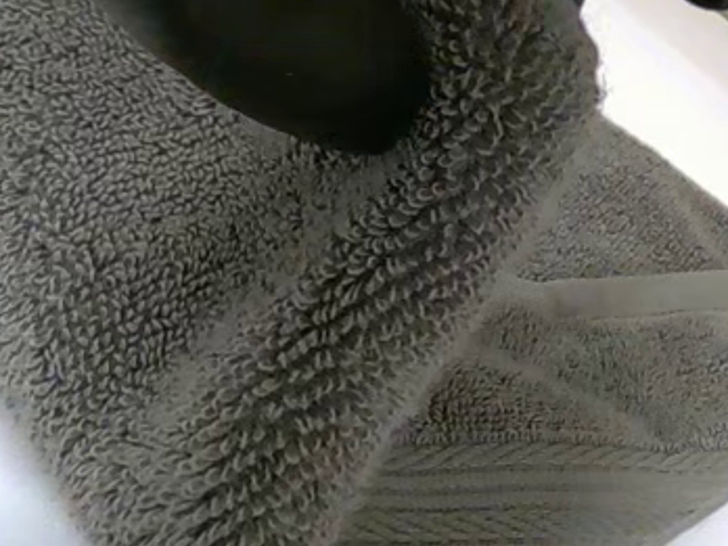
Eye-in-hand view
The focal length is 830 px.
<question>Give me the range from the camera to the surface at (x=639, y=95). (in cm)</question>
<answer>about 47.5 cm</answer>
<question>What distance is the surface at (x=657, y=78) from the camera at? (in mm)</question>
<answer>about 503 mm</answer>
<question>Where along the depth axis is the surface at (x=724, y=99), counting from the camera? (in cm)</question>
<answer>about 51.4 cm</answer>
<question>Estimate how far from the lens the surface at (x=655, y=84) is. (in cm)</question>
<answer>about 49.3 cm</answer>
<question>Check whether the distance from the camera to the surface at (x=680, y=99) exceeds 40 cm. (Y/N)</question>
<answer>Y</answer>
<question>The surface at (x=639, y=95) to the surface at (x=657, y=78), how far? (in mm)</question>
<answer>about 40 mm</answer>
